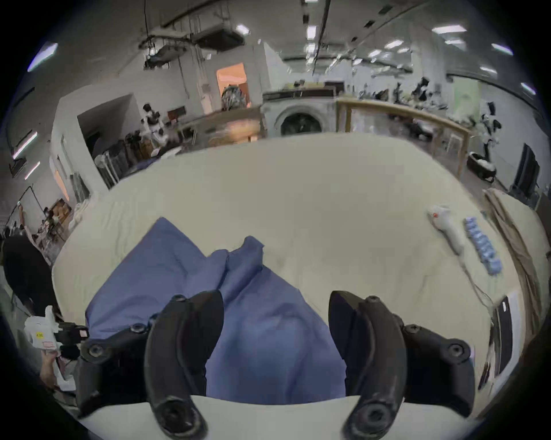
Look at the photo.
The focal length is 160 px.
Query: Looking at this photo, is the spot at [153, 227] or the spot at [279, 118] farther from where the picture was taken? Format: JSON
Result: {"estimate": "spot at [279, 118]"}
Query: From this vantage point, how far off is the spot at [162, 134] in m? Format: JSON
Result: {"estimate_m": 2.92}
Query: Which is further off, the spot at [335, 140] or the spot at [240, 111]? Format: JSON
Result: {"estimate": "spot at [240, 111]"}
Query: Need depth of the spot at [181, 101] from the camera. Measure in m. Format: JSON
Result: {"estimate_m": 4.32}
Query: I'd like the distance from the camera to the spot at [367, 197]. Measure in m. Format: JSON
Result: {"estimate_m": 0.35}
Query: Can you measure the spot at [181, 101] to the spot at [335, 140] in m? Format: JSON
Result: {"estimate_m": 6.60}
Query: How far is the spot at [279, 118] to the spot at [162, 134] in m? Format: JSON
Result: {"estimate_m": 3.43}
